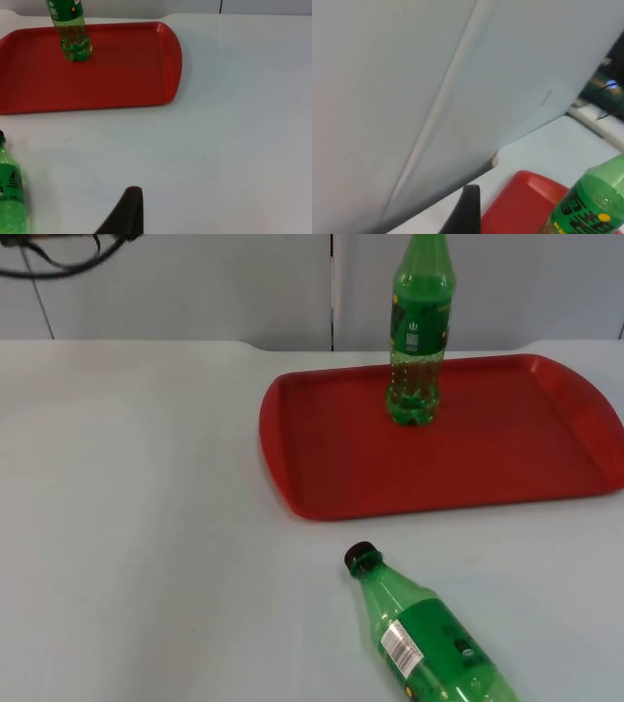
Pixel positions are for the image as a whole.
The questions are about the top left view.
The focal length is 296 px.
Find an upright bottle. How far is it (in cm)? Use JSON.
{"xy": [69, 29], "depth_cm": 56.1}
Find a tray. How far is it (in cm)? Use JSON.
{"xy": [122, 73], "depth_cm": 58.9}
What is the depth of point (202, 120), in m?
0.51
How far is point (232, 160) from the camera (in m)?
0.46
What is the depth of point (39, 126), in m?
0.51
